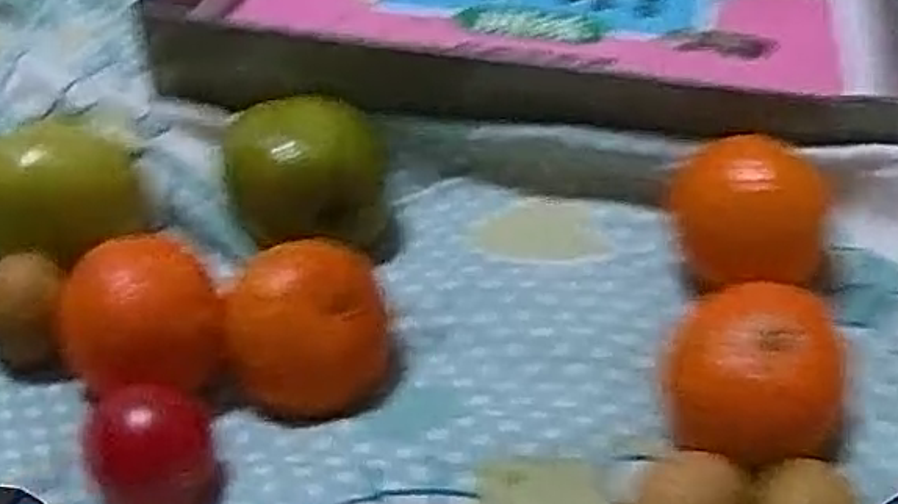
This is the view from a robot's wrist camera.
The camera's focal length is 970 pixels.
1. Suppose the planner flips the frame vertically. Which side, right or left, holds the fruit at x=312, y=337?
left
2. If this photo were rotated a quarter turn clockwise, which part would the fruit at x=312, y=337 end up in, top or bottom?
top
